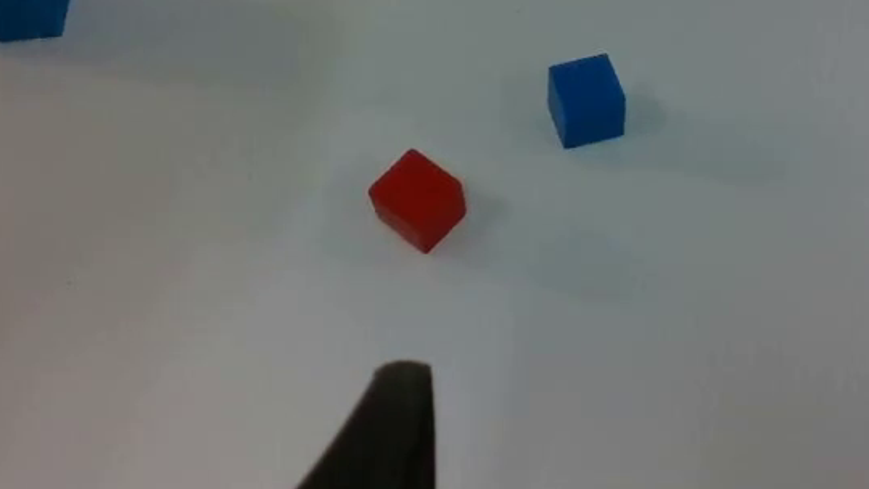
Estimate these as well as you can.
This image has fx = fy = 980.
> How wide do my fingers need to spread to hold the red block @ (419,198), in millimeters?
I'd estimate 38 millimeters.
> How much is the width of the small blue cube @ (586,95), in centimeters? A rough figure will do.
I'd estimate 3 centimeters.
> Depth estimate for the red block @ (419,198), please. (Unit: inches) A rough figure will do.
The depth is 17 inches.
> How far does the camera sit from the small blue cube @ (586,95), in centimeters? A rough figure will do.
Close to 44 centimeters.
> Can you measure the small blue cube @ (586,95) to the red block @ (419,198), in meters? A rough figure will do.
About 0.09 meters.
